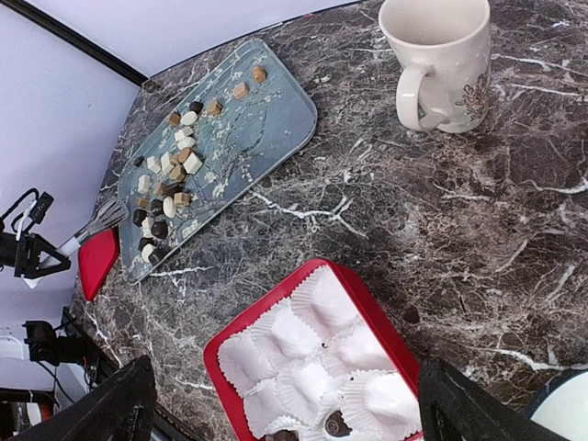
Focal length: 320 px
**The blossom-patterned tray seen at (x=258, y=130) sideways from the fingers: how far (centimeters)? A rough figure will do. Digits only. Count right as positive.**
-4

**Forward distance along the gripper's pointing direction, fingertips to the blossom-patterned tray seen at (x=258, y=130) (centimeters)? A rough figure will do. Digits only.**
40

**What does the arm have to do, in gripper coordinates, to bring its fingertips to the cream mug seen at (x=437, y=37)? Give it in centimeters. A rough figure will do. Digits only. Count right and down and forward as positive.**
(14, -14, 23)

